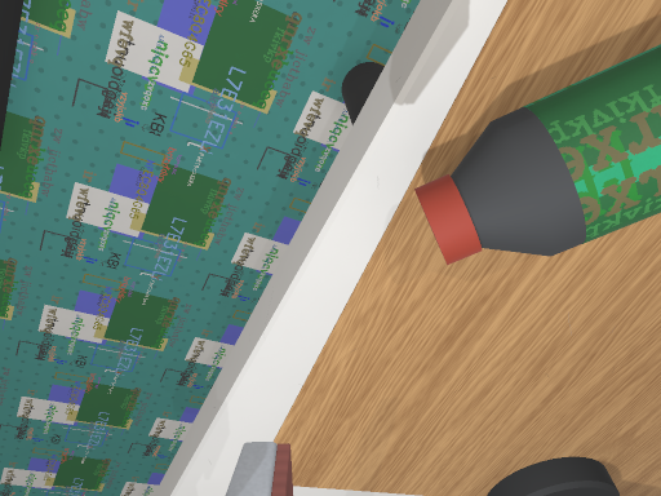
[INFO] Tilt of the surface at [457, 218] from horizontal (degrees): 37
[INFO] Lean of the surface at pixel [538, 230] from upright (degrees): 59
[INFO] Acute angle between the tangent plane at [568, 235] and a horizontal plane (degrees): 12
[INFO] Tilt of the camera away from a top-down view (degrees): 40
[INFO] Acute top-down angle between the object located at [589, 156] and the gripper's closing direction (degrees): 23
